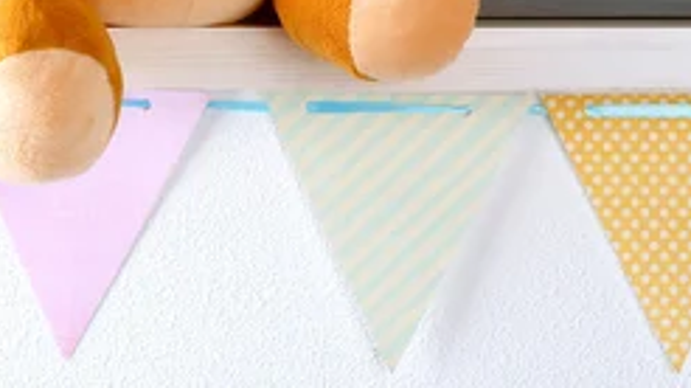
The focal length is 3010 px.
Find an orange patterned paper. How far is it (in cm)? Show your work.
Pixel: (678, 192)
Edges: (675, 366), (686, 97)
Span in pixels = sqrt((686 - 675)**2 + (366 - 97)**2) = 269 px
Actual span ~ 13.6 cm
Distance from the camera = focal length * actual span / span in pixels = 3010 * 13.6 / 269 = 152.2 cm
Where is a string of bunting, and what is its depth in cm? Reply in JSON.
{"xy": [439, 192], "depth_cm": 151.7}
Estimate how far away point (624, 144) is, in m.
1.519
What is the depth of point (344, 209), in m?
1.512
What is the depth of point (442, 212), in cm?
151.7
